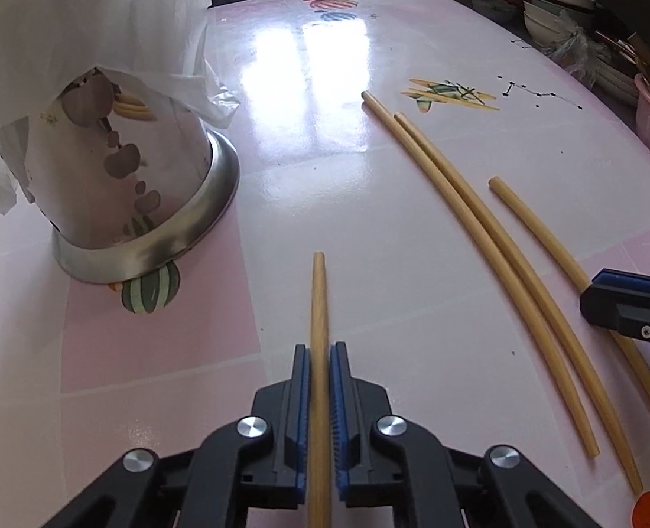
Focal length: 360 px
Could you estimate how far the surface at [407, 452] is from the camera, in inches?
Answer:
Approximately 2.7 in.
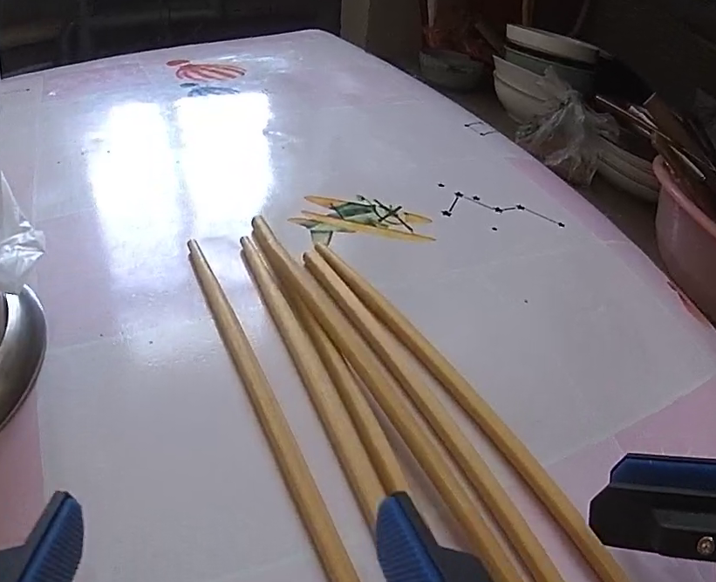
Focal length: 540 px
Could you estimate how far the surface at [574, 222] is from the camera, in inches?
Answer:
Approximately 12.2 in.
